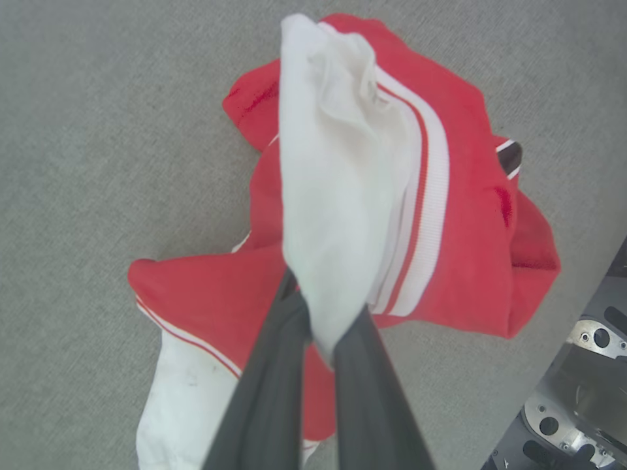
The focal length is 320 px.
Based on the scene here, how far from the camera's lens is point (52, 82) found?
22.6 centimetres

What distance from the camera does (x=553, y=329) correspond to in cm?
22.5

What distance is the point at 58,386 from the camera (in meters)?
0.21

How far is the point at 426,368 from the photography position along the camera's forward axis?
0.22m

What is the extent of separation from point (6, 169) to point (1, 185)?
1.1cm

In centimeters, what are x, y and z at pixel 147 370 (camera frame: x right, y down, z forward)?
(-10.5, 8.6, 21.1)

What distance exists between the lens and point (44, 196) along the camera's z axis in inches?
8.65

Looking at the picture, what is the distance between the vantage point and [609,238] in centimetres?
22.9

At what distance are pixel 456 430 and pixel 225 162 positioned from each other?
24.5cm

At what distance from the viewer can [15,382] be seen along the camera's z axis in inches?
8.45

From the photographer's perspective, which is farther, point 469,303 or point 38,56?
point 38,56

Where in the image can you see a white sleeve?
(336,195)

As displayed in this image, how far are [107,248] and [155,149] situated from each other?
7.1 centimetres

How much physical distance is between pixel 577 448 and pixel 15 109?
771mm

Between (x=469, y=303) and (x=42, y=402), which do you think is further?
(x=42, y=402)

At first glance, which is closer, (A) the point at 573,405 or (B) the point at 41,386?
(B) the point at 41,386

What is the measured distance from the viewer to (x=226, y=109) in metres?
0.21

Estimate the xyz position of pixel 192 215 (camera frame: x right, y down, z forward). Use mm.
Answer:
(-77, -13, 213)
